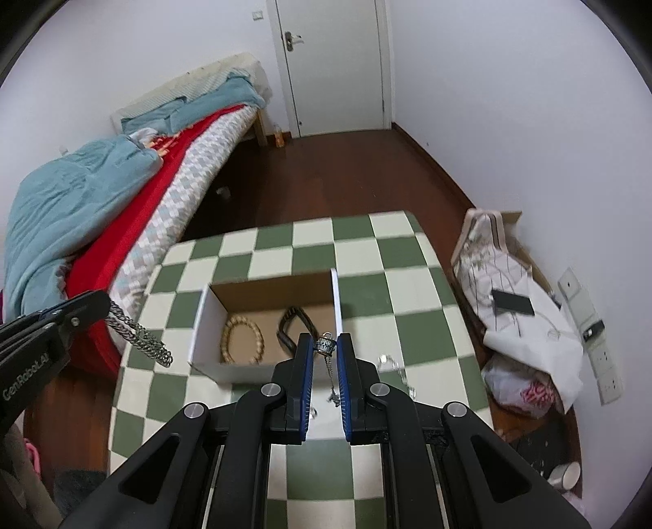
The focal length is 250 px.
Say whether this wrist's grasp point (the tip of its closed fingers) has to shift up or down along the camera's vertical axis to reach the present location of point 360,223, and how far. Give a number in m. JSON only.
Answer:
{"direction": "up", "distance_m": 0.138}

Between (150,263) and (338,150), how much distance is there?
5.418 ft

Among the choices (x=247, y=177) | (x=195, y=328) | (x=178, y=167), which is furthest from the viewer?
(x=247, y=177)

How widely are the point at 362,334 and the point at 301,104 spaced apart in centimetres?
215.7

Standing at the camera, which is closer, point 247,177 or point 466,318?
point 466,318

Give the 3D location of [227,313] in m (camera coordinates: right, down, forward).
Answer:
(-0.149, 0.058, 0.367)

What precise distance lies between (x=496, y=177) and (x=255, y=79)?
183.9cm

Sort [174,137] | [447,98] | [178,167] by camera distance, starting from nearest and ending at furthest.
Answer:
[178,167] < [447,98] < [174,137]

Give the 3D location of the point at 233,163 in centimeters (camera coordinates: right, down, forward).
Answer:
(-75.6, -94.0, 184.4)

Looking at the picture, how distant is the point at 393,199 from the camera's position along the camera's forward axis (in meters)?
1.266

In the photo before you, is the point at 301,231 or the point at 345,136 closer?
the point at 301,231

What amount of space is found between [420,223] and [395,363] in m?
0.981

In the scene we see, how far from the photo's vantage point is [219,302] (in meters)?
0.346

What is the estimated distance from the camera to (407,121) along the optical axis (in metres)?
1.641

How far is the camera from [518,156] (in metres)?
0.631

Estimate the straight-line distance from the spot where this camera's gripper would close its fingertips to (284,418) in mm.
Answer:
65

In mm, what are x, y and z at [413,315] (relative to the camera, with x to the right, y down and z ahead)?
(124, 54, 334)

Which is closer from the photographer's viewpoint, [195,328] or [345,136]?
[195,328]

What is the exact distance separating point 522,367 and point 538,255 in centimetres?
42.0

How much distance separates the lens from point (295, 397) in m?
0.072

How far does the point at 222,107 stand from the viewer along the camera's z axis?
1375 millimetres

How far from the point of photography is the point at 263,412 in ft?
0.212

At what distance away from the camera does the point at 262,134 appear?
1931 millimetres

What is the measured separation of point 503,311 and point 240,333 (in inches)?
25.54

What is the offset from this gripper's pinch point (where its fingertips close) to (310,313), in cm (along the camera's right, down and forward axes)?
(-2.1, 1.6, 22.6)

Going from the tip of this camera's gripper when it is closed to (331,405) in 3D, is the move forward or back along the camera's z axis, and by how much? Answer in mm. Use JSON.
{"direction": "forward", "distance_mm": 140}

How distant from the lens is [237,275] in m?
0.419
